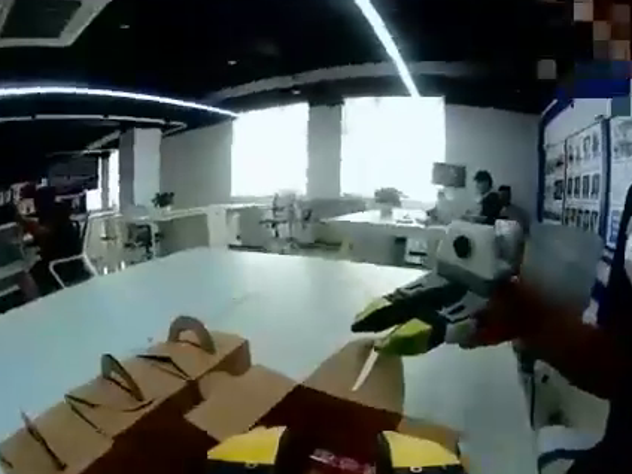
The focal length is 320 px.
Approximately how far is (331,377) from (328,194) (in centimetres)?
475.1

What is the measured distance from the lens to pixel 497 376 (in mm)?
377

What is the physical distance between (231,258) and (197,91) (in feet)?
13.546

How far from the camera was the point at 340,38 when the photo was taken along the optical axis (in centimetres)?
299.5

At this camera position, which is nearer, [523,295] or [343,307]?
[523,295]

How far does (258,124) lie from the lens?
16.933 feet

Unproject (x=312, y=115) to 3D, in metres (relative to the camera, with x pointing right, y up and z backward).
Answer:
(-0.071, 1.996, -4.888)

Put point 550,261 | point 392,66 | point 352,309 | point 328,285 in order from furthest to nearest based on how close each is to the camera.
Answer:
point 392,66
point 550,261
point 328,285
point 352,309

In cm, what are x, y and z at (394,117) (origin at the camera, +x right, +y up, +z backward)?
(117.0, 188.6, -452.5)

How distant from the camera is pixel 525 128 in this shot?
3819 mm

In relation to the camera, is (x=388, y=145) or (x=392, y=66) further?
(x=388, y=145)

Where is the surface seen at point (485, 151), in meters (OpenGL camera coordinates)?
(2.476, 1.375, -4.116)

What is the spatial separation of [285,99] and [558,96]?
396.9 cm

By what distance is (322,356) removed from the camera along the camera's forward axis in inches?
17.87

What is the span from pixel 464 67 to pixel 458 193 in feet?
6.181

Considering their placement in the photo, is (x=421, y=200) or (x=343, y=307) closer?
(x=343, y=307)

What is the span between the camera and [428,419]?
302mm

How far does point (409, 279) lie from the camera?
87.2 cm

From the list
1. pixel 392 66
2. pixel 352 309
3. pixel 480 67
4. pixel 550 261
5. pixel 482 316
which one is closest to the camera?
pixel 482 316

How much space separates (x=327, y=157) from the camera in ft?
16.045

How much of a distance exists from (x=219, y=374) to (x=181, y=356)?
6.0cm

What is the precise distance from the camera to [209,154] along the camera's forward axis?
5.435m

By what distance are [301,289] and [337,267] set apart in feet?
0.819
